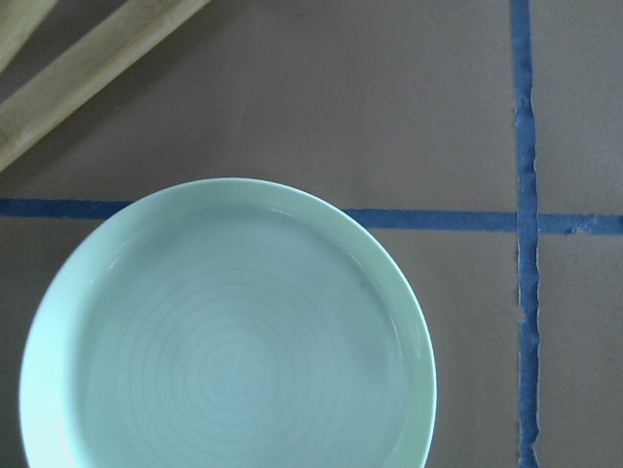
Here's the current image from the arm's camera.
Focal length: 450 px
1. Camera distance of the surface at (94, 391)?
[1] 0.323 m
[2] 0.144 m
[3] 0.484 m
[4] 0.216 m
4
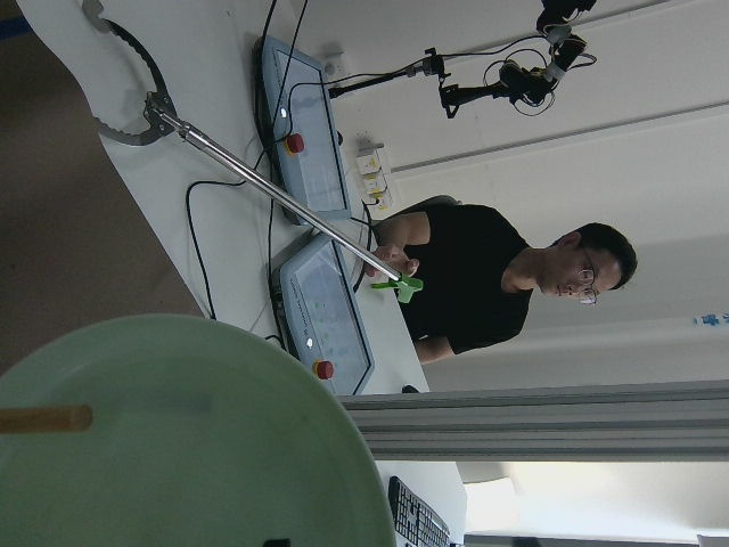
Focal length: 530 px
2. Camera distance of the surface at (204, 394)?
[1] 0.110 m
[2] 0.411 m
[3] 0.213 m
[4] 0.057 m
3
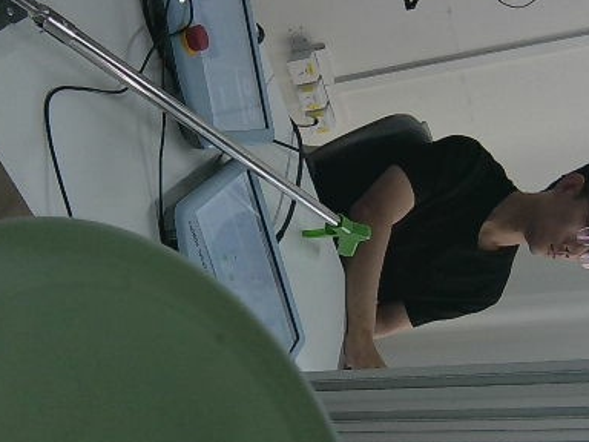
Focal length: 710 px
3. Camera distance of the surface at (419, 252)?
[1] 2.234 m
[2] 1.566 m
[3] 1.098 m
2
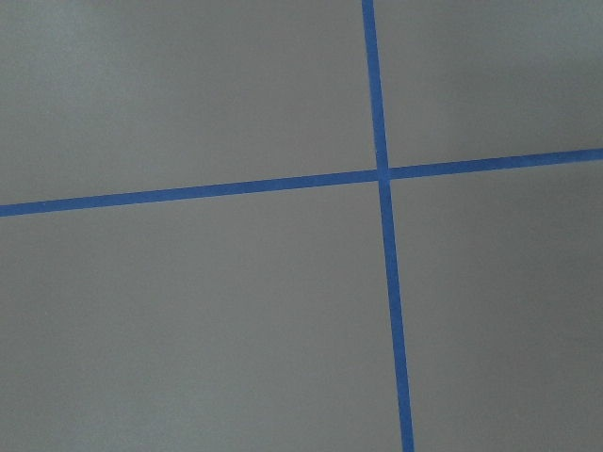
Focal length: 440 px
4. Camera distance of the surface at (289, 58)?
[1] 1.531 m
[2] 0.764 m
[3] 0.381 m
3
